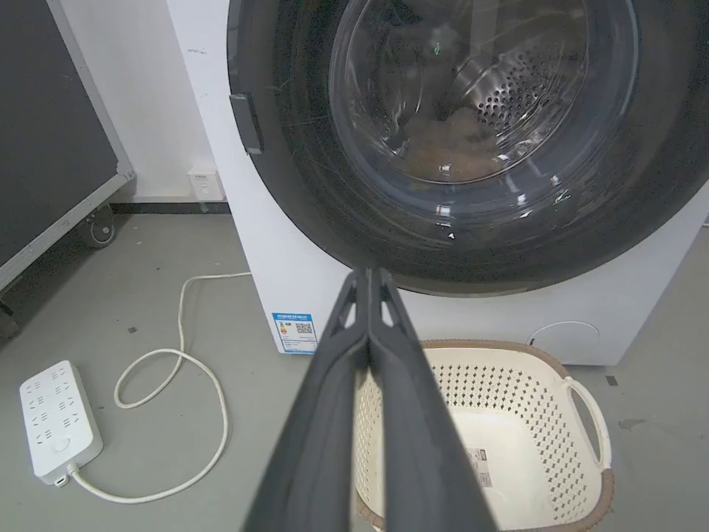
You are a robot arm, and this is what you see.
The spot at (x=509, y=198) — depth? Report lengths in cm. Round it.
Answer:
44 cm or so.
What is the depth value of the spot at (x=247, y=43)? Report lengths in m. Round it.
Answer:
Close to 0.34 m.
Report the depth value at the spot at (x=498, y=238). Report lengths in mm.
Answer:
Depth: 423 mm.
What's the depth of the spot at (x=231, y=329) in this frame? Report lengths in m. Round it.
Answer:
It's roughly 0.80 m from the lens.
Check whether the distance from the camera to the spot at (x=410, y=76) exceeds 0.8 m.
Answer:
No.
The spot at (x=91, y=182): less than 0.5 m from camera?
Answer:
No.
